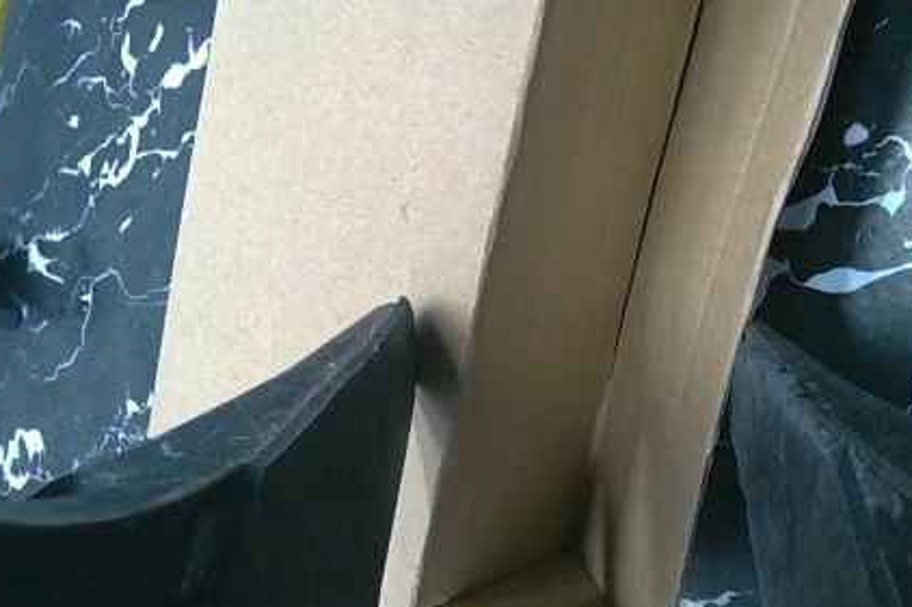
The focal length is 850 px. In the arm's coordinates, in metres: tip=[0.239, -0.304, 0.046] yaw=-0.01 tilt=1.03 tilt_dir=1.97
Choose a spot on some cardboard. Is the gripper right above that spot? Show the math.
Cardboard: at (470, 111)
Where the gripper would land: (617, 332)
Offset right in the image ≈ -0.008 m
Offset up in the image ≈ 0.038 m
Image right, in the arm's axes = (cos(yaw), sin(yaw)) = (cos(-0.01), sin(-0.01)) = (1.000, -0.010)
Image up, in the arm's axes = (-sin(yaw), cos(yaw)) = (0.010, 1.000)
Move = offset right × image right + offset up × image up = -0.008 × (1.000, -0.010) + 0.038 × (0.010, 1.000) = (-0.008, 0.038) m
New position = tip + move = (0.239, -0.304) + (-0.008, 0.038) = (0.231, -0.266) m
Distance to move = √((-0.008)² + 0.038²) = 0.039 m
Lined up (within 0.02 m)? 0.039 ≥ 0.02, so no
